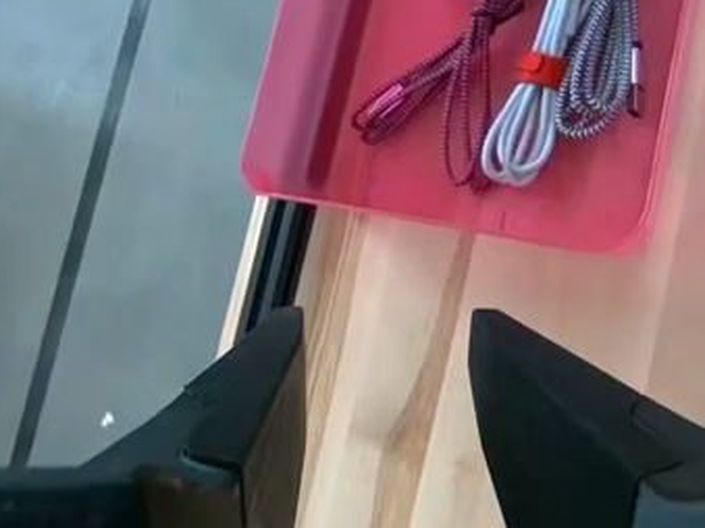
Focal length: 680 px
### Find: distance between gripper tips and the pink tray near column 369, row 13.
approx 303 millimeters

